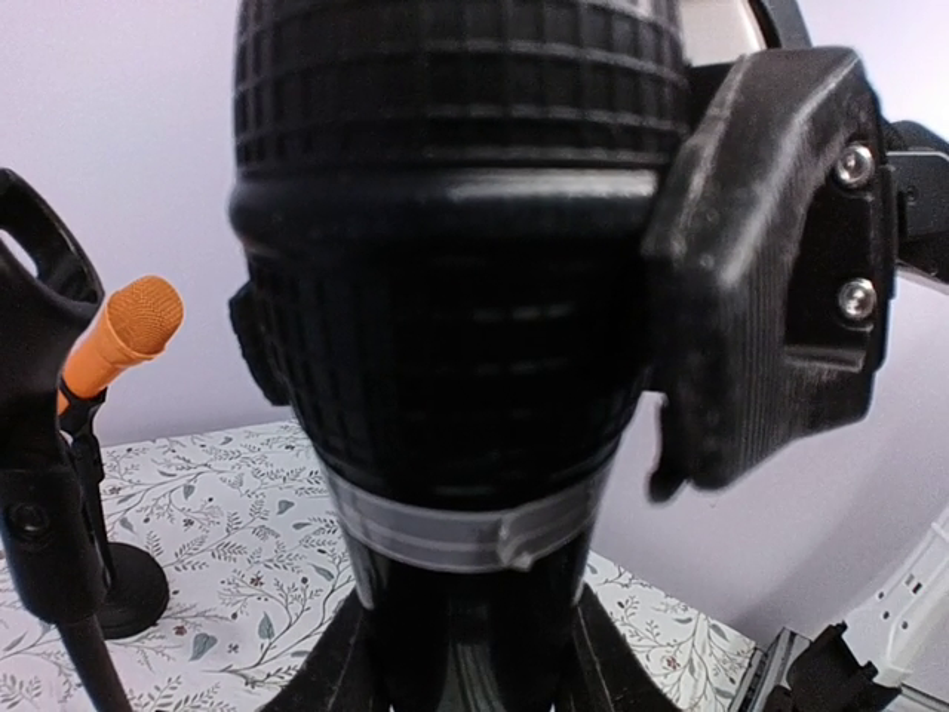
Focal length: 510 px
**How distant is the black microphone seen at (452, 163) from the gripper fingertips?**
approx 8.6 cm

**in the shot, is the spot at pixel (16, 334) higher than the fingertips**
yes

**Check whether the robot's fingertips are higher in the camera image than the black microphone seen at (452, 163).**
no

